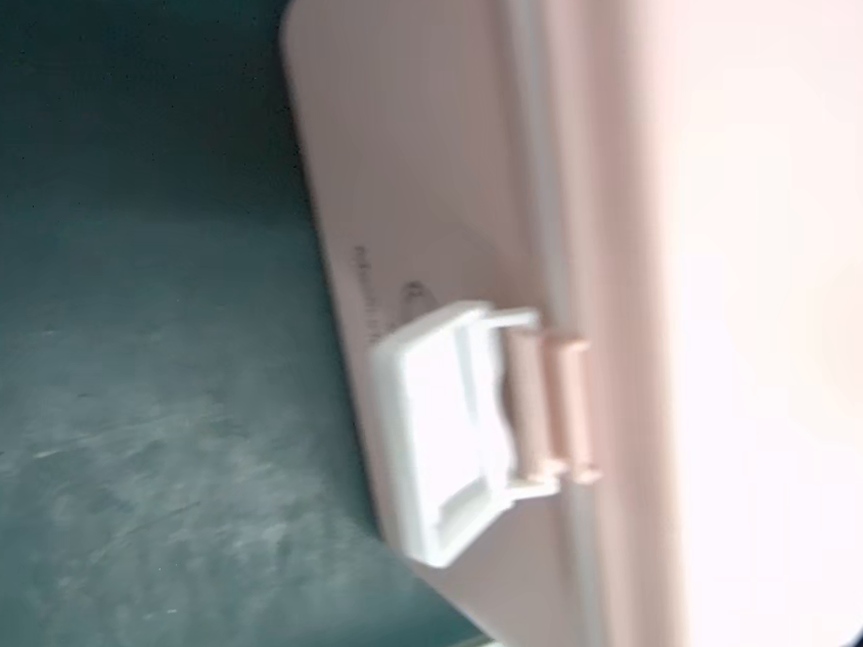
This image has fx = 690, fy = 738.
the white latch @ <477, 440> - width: 42 millimeters
